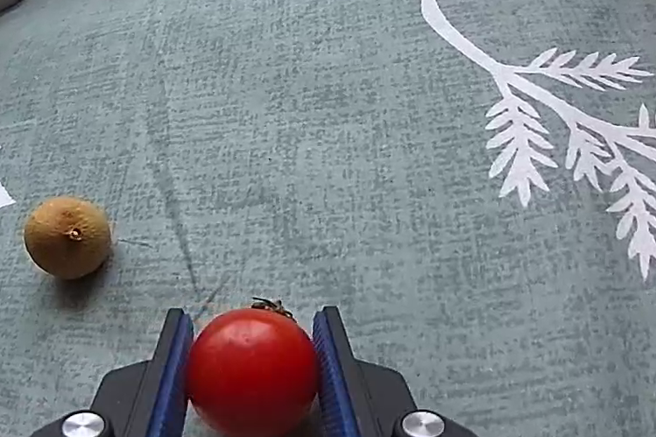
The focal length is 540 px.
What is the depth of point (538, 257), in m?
0.126
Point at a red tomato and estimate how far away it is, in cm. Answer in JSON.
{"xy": [250, 377], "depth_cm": 10.4}
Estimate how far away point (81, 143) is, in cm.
21.7
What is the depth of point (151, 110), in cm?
21.5
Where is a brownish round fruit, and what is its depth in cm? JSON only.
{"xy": [65, 230], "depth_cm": 16.1}
